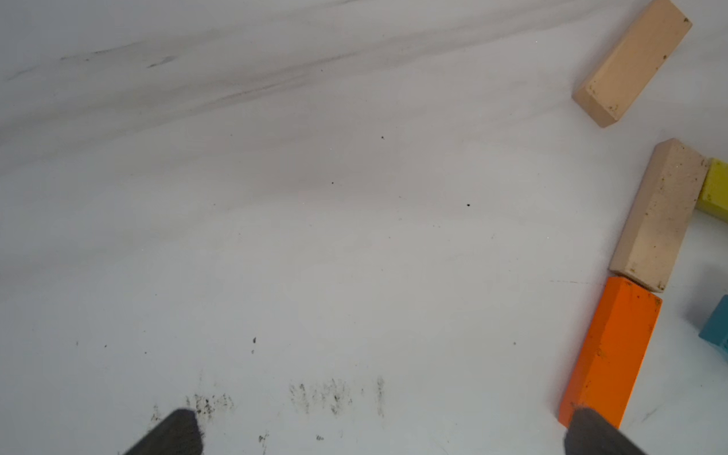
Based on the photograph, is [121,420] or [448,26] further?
[448,26]

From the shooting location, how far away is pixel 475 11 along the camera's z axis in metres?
0.24

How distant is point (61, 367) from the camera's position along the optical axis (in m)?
0.21

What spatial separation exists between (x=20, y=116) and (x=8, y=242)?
0.212ft

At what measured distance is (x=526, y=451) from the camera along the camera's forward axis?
22.4 cm

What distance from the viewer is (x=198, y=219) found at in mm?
222

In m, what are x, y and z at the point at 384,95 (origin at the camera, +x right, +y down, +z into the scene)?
(0.013, -0.076, 0.234)

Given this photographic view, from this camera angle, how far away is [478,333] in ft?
0.75

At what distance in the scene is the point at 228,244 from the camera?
0.728 feet

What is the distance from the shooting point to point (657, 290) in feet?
0.73

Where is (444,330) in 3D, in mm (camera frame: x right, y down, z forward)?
(48, 56, 226)

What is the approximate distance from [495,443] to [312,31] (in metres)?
0.25

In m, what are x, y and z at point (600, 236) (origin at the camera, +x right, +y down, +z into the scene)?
(0.150, 0.005, 0.237)

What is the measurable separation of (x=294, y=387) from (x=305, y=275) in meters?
0.06

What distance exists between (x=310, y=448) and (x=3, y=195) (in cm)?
20.7

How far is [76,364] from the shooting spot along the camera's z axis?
21.2cm

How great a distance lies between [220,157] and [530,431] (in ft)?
0.77

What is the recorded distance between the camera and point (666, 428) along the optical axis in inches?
9.05

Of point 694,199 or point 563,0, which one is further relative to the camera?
point 563,0

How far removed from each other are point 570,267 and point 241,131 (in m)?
0.21
